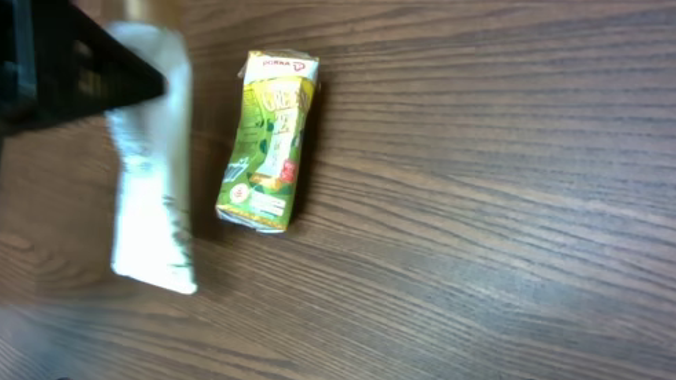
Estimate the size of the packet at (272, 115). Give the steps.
Actual size ≈ 13.2 cm
Endpoints: (250, 226), (286, 51)
Size in the image = sqrt((286 - 250)^2 + (226 - 51)^2) = 179 px
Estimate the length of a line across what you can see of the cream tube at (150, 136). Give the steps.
Actual size ≈ 18.9 cm
Endpoints: (147, 24), (154, 284)
Size in the image = sqrt((154 - 147)^2 + (284 - 24)^2) = 260 px
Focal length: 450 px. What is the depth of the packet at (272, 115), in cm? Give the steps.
Distance = focal length * actual size / size in the image = 450 * 13.2 / 179 = 33.2 cm
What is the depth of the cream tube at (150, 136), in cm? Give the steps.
Distance = focal length * actual size / size in the image = 450 * 18.9 / 260 = 32.7 cm
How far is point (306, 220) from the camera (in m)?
0.35
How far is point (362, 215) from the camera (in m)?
0.33
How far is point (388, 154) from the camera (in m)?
0.33
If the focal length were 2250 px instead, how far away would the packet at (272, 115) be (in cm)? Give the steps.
Distance = focal length * actual size / size in the image = 2250 * 13.2 / 179 = 165.9 cm
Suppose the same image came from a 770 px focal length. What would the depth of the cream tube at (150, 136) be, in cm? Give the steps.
Distance = focal length * actual size / size in the image = 770 * 18.9 / 260 = 56.0 cm
